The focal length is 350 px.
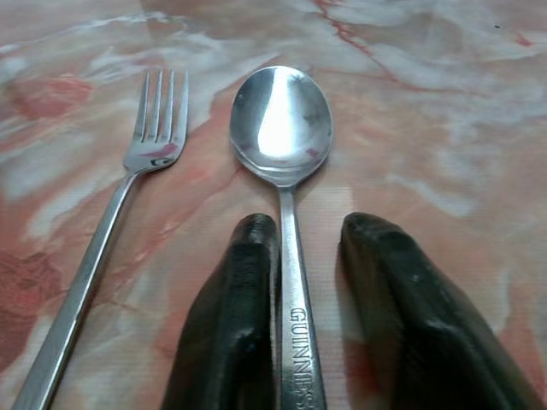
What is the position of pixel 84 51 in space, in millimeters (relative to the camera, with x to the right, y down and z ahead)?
(-116, -92, 212)

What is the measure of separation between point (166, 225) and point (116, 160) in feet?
0.144

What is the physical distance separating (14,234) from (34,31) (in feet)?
0.636

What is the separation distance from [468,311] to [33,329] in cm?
10.6

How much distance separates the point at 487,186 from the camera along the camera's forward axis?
0.401ft

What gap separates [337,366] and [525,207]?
87mm

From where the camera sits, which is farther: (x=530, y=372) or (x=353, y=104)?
(x=353, y=104)

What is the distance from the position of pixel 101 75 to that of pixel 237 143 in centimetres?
10.5

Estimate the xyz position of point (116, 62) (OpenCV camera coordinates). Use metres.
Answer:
(-0.090, -0.080, 0.199)

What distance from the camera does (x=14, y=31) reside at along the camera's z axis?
0.783 ft

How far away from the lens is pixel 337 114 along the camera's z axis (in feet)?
0.501

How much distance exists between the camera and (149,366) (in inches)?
3.35

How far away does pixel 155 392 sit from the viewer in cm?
8.1

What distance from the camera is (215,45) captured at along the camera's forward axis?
0.686 ft

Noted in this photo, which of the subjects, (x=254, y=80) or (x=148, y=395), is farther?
(x=254, y=80)

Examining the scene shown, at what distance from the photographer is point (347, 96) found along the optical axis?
0.534 ft

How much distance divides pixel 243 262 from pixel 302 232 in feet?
0.105

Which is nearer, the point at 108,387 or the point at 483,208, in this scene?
the point at 108,387

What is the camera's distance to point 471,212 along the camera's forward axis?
0.376 feet

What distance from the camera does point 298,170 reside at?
0.128 meters

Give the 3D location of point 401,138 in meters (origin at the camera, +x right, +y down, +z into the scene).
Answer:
(0.053, -0.025, 0.141)

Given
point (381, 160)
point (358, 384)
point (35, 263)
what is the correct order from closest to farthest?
1. point (358, 384)
2. point (35, 263)
3. point (381, 160)

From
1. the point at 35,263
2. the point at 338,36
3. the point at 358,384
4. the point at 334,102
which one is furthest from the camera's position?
the point at 338,36
